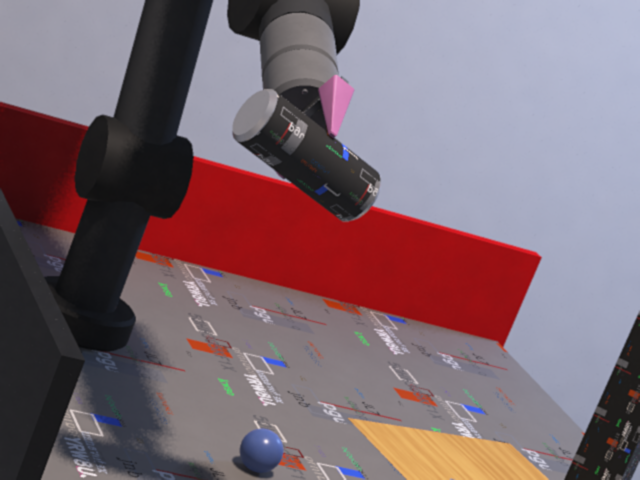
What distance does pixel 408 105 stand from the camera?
453.4 centimetres

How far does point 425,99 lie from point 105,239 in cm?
256.7

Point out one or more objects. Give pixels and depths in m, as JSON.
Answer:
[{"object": "ball", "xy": [261, 450], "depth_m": 1.875}]

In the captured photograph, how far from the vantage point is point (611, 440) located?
1.957m

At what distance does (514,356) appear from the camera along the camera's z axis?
15.419 feet

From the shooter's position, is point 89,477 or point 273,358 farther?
point 273,358

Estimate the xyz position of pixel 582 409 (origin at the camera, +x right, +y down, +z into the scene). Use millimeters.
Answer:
(639, 412, 4737)

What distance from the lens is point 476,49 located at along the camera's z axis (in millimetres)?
4500

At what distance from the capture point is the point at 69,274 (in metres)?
2.049

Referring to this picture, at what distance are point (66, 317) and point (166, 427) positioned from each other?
18.6 cm

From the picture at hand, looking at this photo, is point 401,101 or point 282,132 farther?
point 401,101

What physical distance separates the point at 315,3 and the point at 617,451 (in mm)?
551

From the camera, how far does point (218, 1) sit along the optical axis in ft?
14.657

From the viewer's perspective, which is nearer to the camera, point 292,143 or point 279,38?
point 292,143

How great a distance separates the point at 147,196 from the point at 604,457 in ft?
1.763

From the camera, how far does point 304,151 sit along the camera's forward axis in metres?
1.625

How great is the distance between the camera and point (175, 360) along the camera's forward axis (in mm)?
2111

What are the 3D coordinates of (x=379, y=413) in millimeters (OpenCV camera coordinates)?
(67, 196, 2197)
